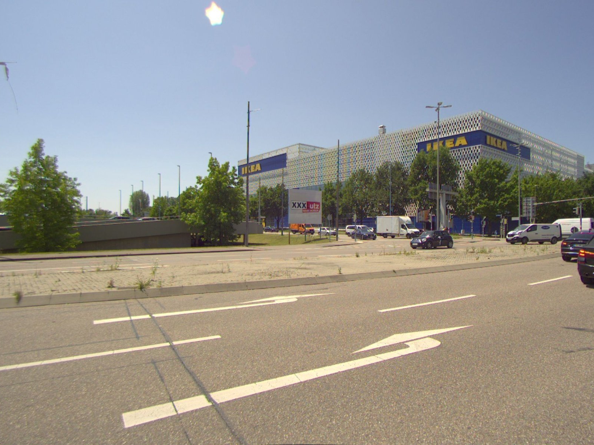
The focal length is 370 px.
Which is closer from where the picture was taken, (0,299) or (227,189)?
(0,299)

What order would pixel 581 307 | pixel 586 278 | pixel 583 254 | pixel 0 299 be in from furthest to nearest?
pixel 586 278 > pixel 583 254 > pixel 0 299 > pixel 581 307

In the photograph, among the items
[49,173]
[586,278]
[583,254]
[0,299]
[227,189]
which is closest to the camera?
[0,299]

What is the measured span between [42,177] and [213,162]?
12.9 meters

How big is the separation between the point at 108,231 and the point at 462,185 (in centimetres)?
6854

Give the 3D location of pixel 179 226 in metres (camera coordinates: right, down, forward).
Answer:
(-11.10, 0.41, 35.05)

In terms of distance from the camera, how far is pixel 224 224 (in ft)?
111

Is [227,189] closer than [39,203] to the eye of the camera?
No

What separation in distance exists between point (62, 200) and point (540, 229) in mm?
41097

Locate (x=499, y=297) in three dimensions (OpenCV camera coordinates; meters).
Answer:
(4.30, 1.53, 7.59)

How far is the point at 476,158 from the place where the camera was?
73023 mm

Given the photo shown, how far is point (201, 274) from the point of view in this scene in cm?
1049

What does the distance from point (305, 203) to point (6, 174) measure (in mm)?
30079

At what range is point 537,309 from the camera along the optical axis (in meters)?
6.58

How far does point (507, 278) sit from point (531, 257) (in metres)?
7.94

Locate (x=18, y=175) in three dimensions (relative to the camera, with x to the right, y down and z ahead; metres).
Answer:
(-18.82, -3.04, 25.32)

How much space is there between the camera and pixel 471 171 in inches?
2923

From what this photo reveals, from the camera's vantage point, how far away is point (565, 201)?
69.6 m

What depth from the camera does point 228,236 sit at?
33.3 meters

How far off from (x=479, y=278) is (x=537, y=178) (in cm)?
7520

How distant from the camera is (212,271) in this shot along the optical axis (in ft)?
37.1

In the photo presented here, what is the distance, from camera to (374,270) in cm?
1123

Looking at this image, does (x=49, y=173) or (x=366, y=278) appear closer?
(x=366, y=278)
